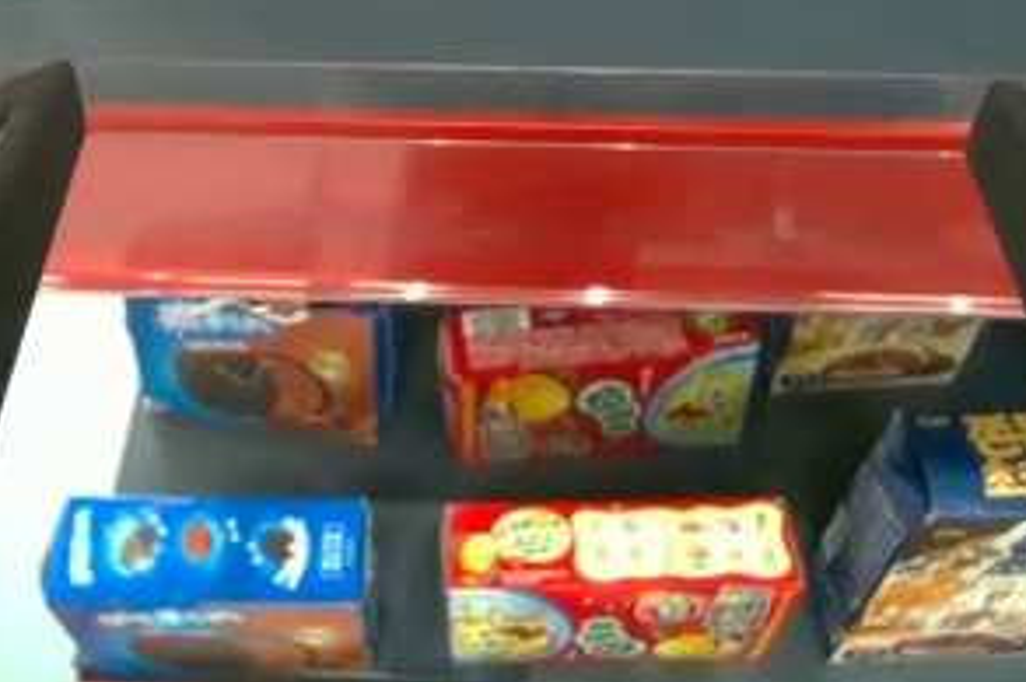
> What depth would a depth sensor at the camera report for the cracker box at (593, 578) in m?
around 0.47 m
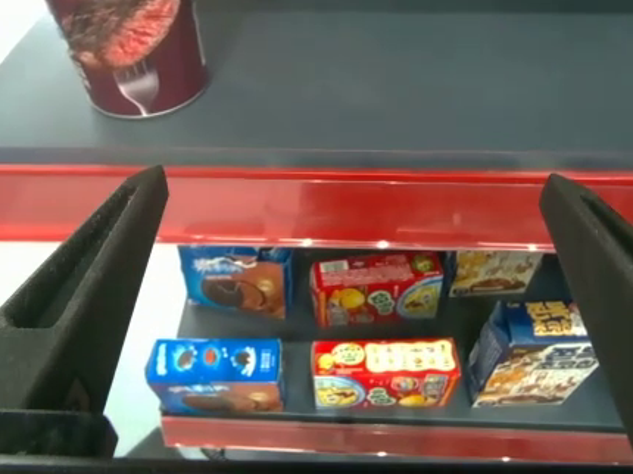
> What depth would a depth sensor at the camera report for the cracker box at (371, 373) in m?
around 0.48 m
